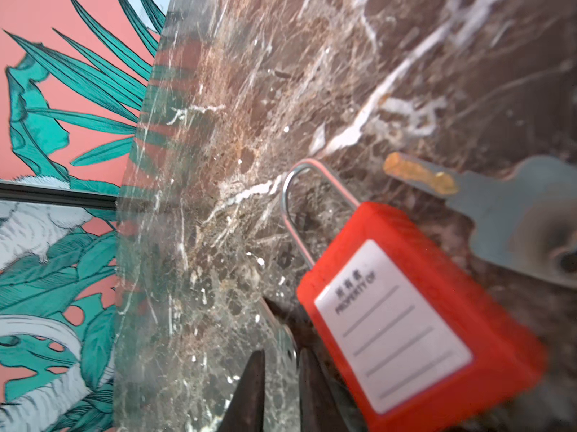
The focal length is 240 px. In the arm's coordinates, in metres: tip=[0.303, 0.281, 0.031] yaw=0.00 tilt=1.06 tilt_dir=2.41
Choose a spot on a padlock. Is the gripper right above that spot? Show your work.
Padlock: at (430, 350)
Spot straight below the gripper: (306, 353)
Gap right in the picture ~ 0.058 m
Gap up in the picture ~ 0.019 m
Picture right, in the arm's axes = (cos(yaw), sin(yaw)) = (cos(0.00), sin(0.00)) = (1.000, 0.000)
Picture up, in the arm's axes = (-sin(yaw), cos(yaw)) = (0.000, 1.000)
Move = gap right * picture right + gap up * picture up = 0.058 * (1.000, 0.000) + 0.019 * (0.000, 1.000) = (0.058, 0.019) m
New position = tip + move = (0.303, 0.281) + (0.058, 0.019) = (0.361, 0.300) m
Distance to move = sqrt(0.058**2 + 0.019**2) = 0.061 m
Lined up (within 0.02 m)? 0.061 >= 0.02, so no
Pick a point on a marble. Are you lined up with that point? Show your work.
Marble: at (475, 84)
Spot straight below the gripper: (306, 353)
Gap right in the picture ~ 0.067 m
Gap up in the picture ~ 0.079 m
Picture right, in the arm's axes = (cos(yaw), sin(yaw)) = (cos(0.00), sin(0.00)) = (1.000, 0.000)
Picture up, in the arm's axes = (-sin(yaw), cos(yaw)) = (0.000, 1.000)
Move = gap right * picture right + gap up * picture up = 0.067 * (1.000, 0.000) + 0.079 * (0.000, 1.000) = (0.067, 0.079) m
New position = tip + move = (0.303, 0.281) + (0.067, 0.079) = (0.370, 0.360) m
Distance to move = sqrt(0.067**2 + 0.079**2) = 0.104 m
Lined up (within 0.02 m)? 0.104 >= 0.02, so no
